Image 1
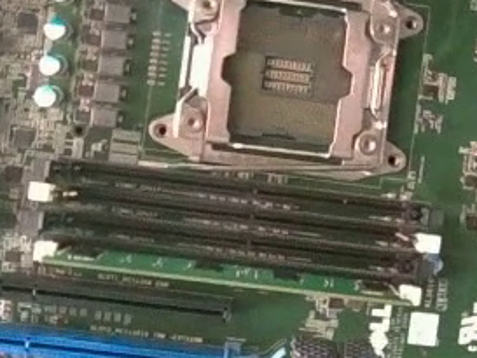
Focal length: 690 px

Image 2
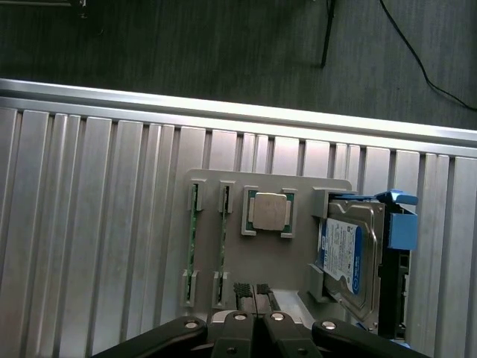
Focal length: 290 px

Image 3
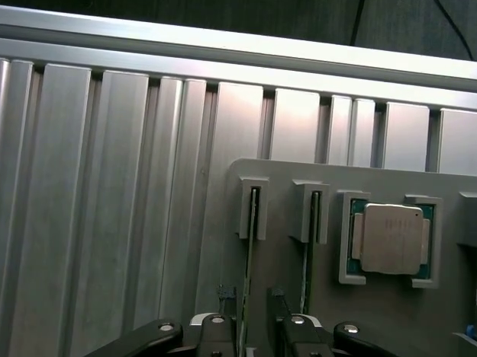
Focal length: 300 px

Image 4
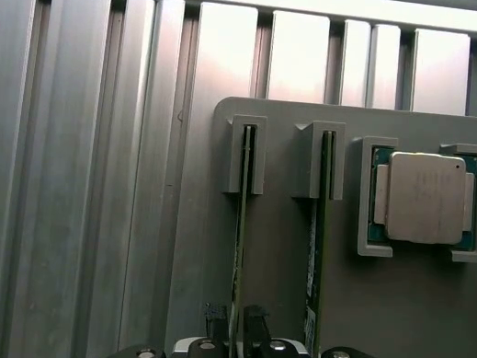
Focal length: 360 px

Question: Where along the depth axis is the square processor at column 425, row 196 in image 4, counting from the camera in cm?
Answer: ~17.8 cm.

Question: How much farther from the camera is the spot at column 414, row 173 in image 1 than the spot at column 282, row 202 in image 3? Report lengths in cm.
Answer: 7.8 cm.

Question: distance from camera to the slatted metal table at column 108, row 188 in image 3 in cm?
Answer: ~20.0 cm.

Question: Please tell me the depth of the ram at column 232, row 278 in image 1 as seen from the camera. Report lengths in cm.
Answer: ~26.1 cm.

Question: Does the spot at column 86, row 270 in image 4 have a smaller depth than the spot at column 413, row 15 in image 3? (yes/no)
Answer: Yes.

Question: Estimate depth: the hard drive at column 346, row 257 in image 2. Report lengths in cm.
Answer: ~27.2 cm.

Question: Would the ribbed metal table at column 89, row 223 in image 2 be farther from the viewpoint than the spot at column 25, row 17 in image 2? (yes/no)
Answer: No.

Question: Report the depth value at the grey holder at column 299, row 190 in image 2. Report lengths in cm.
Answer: ~36.5 cm.

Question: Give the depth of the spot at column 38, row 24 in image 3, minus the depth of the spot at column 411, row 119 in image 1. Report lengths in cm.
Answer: -7.2 cm.

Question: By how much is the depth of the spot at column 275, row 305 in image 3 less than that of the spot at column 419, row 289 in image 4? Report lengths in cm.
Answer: 6.3 cm.

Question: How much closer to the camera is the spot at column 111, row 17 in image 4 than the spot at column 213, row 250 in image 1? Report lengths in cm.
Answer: 9.1 cm.

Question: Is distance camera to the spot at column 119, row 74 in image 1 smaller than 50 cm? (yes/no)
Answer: Yes.

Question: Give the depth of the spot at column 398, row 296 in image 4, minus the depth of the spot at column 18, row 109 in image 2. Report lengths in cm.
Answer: -17.6 cm.

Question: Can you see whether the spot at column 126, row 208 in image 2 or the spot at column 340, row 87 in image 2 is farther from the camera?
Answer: The spot at column 340, row 87 in image 2.

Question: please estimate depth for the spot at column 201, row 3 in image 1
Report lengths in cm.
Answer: ~26.9 cm.

